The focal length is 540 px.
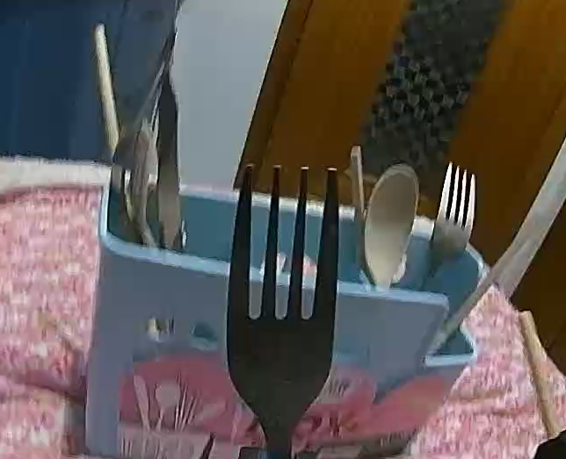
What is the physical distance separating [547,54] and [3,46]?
4.384 feet

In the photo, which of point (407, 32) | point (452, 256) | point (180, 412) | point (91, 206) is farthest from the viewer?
point (407, 32)

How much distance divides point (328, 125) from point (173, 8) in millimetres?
539

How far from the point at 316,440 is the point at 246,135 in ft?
4.627

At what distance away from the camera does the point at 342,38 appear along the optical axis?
1401mm

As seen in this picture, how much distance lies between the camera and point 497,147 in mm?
1482

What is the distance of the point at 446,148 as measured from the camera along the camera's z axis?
1.506m

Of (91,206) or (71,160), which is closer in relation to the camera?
(91,206)

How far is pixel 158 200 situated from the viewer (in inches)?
8.81

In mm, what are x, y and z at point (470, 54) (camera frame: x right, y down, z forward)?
(511, -503, 1393)

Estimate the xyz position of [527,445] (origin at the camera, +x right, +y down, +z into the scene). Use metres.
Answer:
(0.169, 0.141, 0.320)

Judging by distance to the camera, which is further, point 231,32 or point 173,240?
point 231,32

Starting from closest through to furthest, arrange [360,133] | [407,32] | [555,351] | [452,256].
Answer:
[452,256], [555,351], [407,32], [360,133]

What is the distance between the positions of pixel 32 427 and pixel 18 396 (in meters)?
0.022

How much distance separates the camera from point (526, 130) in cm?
144.9

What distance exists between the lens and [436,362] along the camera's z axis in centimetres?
24.7

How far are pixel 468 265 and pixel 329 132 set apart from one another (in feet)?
4.177

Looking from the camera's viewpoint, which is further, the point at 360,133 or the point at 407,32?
the point at 360,133

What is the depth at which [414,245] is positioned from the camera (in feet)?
0.936

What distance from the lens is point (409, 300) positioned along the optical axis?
0.707 feet

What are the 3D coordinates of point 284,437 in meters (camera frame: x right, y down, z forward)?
(0.000, 0.046, 0.115)

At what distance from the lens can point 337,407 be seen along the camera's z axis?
23.5 centimetres

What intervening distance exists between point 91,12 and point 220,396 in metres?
0.950
